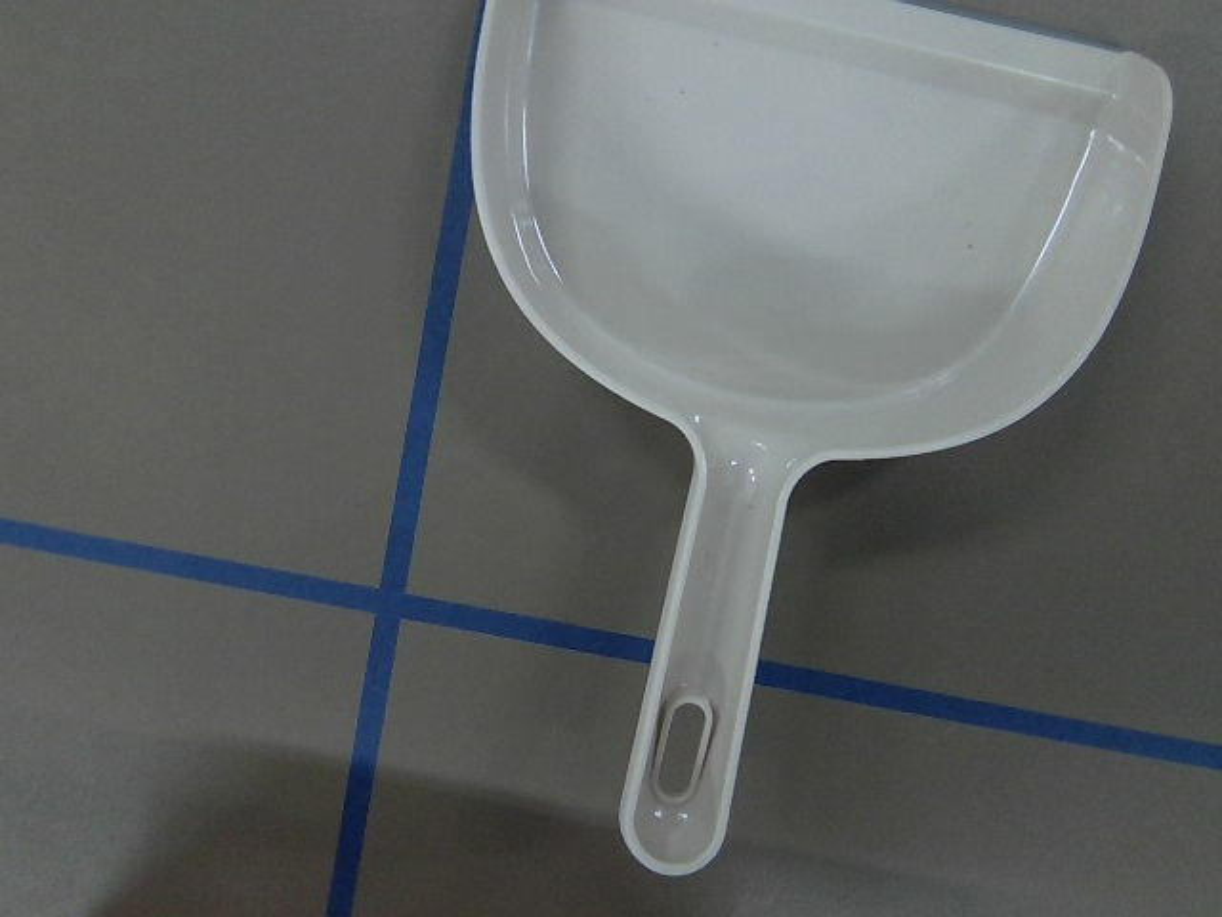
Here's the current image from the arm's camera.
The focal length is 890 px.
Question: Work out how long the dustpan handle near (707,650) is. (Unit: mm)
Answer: Probably 130 mm.

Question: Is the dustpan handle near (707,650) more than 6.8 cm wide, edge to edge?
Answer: no

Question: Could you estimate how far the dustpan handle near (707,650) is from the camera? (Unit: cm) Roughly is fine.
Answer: Estimated at 28 cm.

